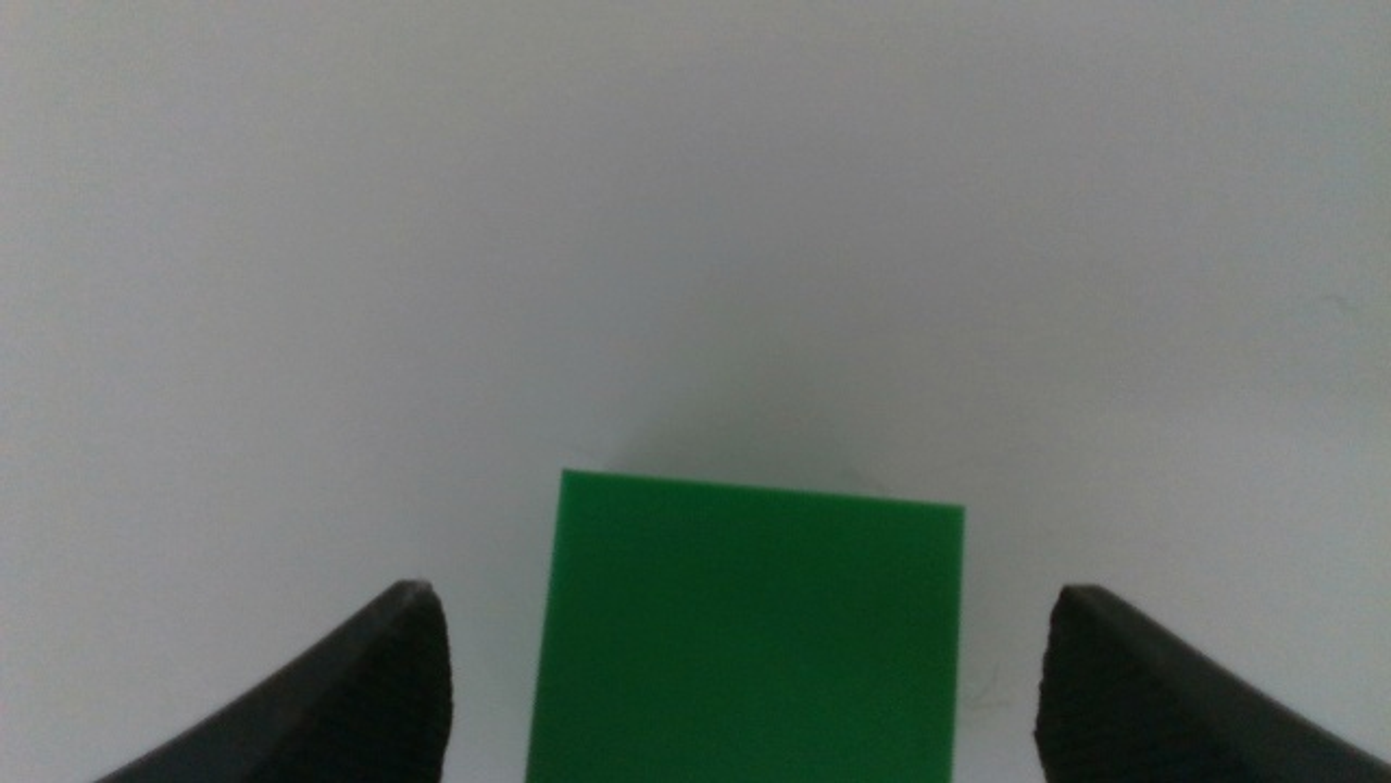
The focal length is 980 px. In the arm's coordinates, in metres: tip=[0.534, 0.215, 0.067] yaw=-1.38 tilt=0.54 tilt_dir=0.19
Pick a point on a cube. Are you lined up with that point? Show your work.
Cube: at (750, 631)
Where the gripper would land: (749, 649)
Gap right in the image ≈ 0.000 m
Gap up in the image ≈ 0.002 m
Image right, in the arm's axes = (cos(yaw), sin(yaw)) = (cos(-1.38), sin(-1.38)) = (0.190, -0.982)
Image up, in the arm's axes = (-sin(yaw), cos(yaw)) = (0.982, 0.190)
Move = gap right * image right + gap up * image up = 0.000 * (0.190, -0.982) + 0.002 * (0.982, 0.190) = (0.002, 0.000) m
Target = tip + move = (0.534, 0.215) + (0.002, 0.000) = (0.536, 0.215) m
Length of the move = sqrt(0.002^2 + 0.000^2) = 0.002 m
Lined up (within 0.02 m)? 0.002 < 0.02, so yes
